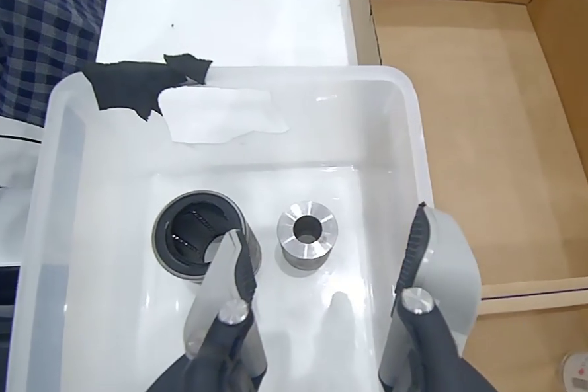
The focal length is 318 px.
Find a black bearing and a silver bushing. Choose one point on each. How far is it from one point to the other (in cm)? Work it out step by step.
Black bearing: pixel (196, 232), depth ≈ 20.3 cm
Silver bushing: pixel (307, 235), depth ≈ 21.4 cm
Difference in the image plane ≈ 7.0 cm
Depth difference = 21.4 − 20.3 = 1.1 cm
Distance = √(difference in the image plane² + depth difference²) = √(7.0² + 1.1²) = 7.1 cm
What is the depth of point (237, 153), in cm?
24.2
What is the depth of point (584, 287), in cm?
18.9
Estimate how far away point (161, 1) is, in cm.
30.4
